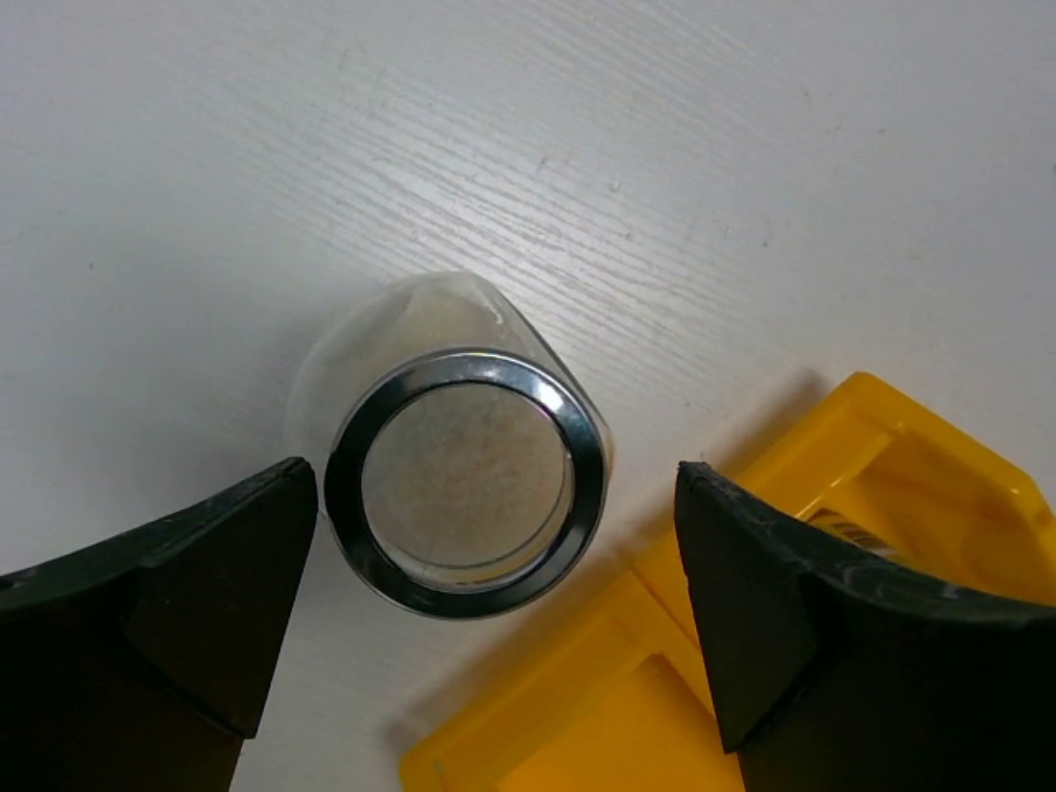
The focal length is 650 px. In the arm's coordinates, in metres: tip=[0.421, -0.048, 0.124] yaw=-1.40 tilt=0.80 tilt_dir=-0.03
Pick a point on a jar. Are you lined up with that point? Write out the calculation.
Jar: at (456, 446)
Going straight down, the gripper lands at: (486, 467)
Error right in the image ≈ -0.008 m
Error up in the image ≈ 0.005 m
Image right, in the arm's axes = (cos(yaw), sin(yaw)) = (cos(-1.40), sin(-1.40)) = (0.170, -0.985)
Image up, in the arm's axes = (-sin(yaw), cos(yaw)) = (0.985, 0.170)
Move = error right · image right + error up · image up = -0.008 · (0.170, -0.985) + 0.005 · (0.985, 0.170) = (0.004, 0.009) m
Target = tip + move = (0.421, -0.048) + (0.004, 0.009) = (0.425, -0.039) m
Distance to move = √(0.004² + 0.009²) = 0.010 m
Lined up (within 0.02 m)? 0.010 < 0.02, so yes
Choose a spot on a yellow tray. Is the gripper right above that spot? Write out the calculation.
Yellow tray: at (974, 532)
Going straight down, the gripper lands at: (486, 467)
Error right in the image ≈ 0.194 m
Error up in the image ≈ -0.043 m
Image right, in the arm's axes = (cos(yaw), sin(yaw)) = (cos(-1.40), sin(-1.40)) = (0.170, -0.985)
Image up, in the arm's axes = (-sin(yaw), cos(yaw)) = (0.985, 0.170)
Move = error right · image right + error up · image up = 0.194 · (0.170, -0.985) + (-0.043) · (0.985, 0.170) = (-0.009, -0.198) m
Target = tip + move = (0.421, -0.048) + (-0.009, -0.198) = (0.412, -0.246) m
Distance to move = √((-0.009)² + (-0.198)²) = 0.198 m
Lined up (within 0.02 m)? 0.198 ≥ 0.02, so no
